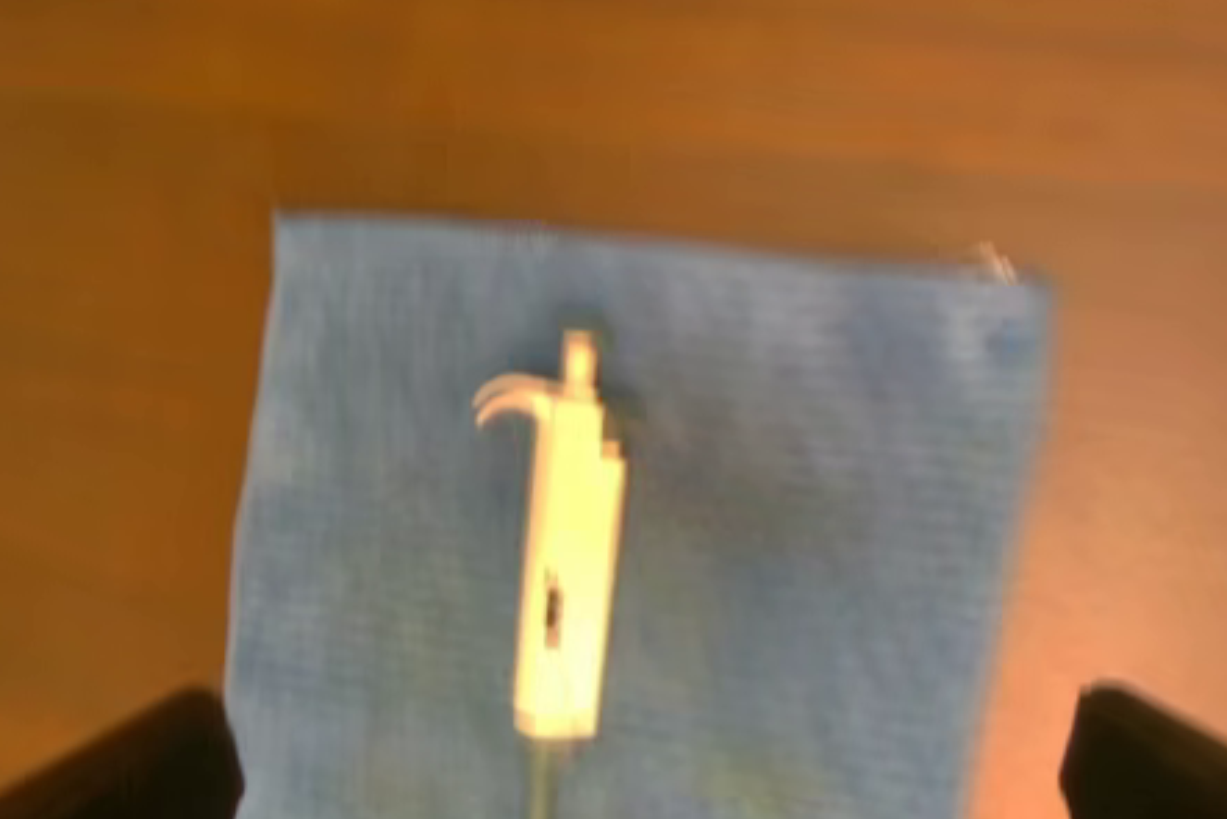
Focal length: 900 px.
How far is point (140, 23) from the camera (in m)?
0.361
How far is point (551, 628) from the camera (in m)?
0.312
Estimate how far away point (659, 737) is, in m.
0.330
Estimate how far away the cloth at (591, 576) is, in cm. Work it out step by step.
True size: about 28.7 cm
Edge pixels: (237, 557), (997, 599)
Size in pixels = sqrt((997 - 237)^2 + (599 - 557)^2) = 761 px
Depth = focal length * true size / size in pixels = 900 * 28.7 / 761 = 33.9 cm
